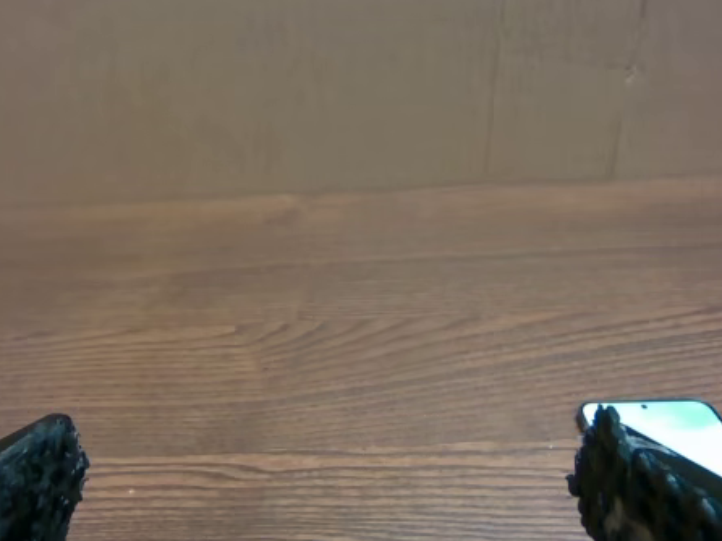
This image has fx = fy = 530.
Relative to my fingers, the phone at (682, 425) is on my right.
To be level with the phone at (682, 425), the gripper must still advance 14.9 centimeters.
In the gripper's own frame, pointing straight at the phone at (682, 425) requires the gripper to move down.
